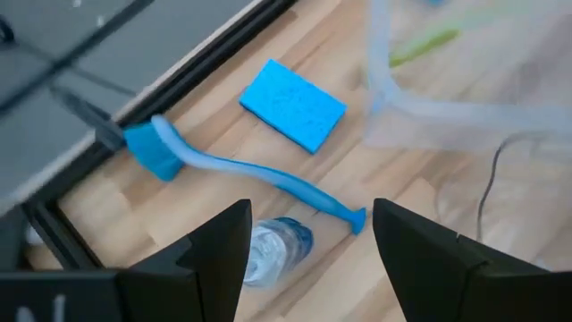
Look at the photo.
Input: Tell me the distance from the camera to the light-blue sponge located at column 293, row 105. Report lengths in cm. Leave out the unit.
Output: 31.7
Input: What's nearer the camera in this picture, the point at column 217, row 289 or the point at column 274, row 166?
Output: point at column 217, row 289
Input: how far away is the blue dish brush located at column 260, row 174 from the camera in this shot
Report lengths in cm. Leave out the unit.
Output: 29.5
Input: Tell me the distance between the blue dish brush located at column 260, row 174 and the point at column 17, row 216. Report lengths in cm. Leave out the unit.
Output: 24.8
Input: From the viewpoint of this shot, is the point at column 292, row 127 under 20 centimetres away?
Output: No.
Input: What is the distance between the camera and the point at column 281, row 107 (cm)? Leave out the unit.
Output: 31.7
